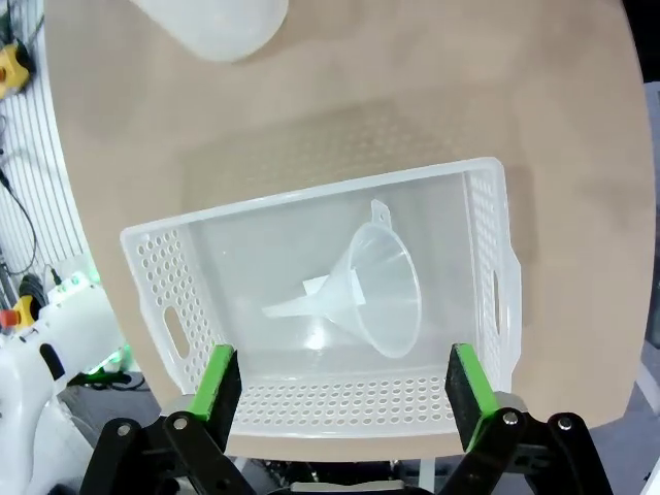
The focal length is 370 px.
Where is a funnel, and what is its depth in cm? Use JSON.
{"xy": [376, 294], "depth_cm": 32.8}
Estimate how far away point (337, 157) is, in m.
0.295
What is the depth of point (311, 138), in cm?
29.3
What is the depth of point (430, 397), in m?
0.315
